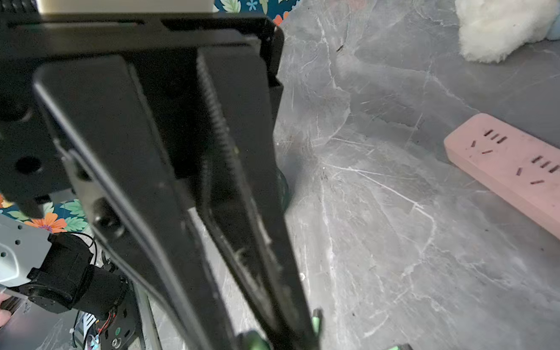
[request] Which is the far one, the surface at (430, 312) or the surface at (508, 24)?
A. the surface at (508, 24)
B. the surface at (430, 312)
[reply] A.
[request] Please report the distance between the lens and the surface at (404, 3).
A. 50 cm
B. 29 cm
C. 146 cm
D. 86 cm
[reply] A.
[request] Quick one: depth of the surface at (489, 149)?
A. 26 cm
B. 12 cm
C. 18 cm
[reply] A.
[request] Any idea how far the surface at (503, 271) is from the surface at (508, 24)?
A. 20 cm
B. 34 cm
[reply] A.
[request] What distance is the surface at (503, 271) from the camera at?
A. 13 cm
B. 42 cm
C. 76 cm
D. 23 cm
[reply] D.
